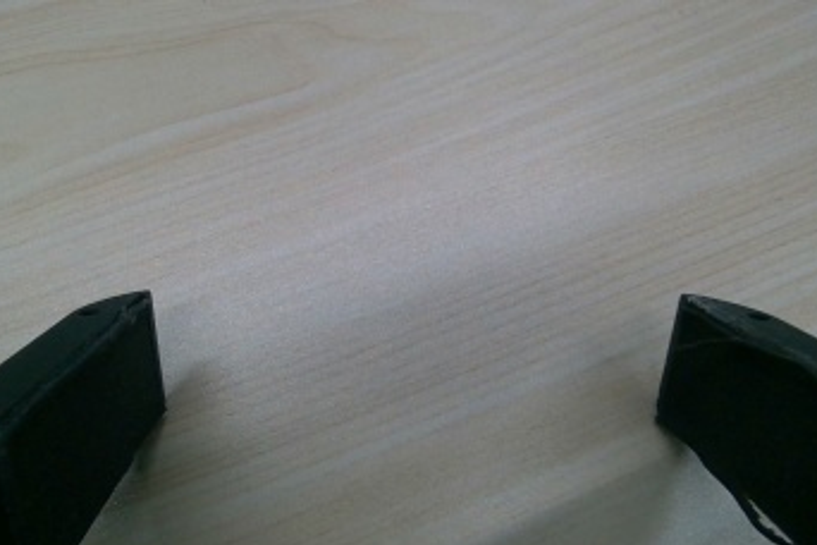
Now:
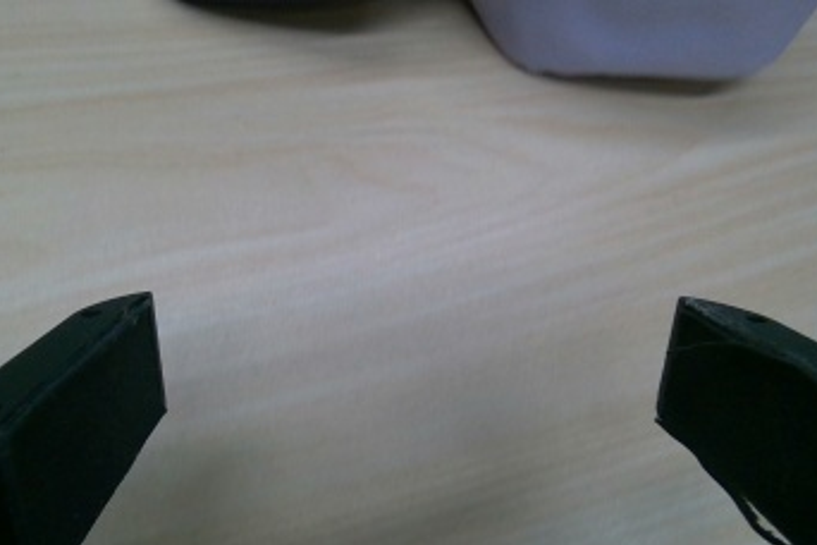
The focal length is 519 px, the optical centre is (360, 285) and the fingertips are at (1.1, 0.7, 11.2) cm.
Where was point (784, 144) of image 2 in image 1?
out of view
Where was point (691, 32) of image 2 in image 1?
out of view
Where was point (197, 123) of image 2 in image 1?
[162, 11]
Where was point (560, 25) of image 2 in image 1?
out of view
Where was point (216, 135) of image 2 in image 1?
[183, 19]
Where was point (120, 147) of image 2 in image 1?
[87, 43]
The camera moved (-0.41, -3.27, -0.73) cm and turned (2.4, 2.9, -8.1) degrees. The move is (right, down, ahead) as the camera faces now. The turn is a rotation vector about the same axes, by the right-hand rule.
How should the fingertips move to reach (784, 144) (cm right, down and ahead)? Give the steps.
Same point in image 1: out of view, so can't triangulate
Estimated depth ~ 18.9 cm
Right of the camera ~ 15.6 cm
Down from the camera ~ -5.2 cm
From the fingertips = (right, down, depth) - fingertips = (15.6, -5.2, 18.9) - (1.1, 0.7, 11.2) = (14.5, -5.9, 7.7) cm
If I closed now, would that point be between the fingertips? no
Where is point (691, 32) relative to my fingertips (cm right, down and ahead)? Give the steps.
Same point in image 1: out of view, so can't triangulate
Estimated depth ~ 17.7 cm
Right of the camera ~ 11.4 cm
Down from the camera ~ -8.8 cm
From the fingertips = (right, down, depth) - fingertips = (11.4, -8.8, 17.7) - (1.1, 0.7, 11.2) = (10.3, -9.5, 6.5) cm
If I closed now, would that point be between the fingertips? no
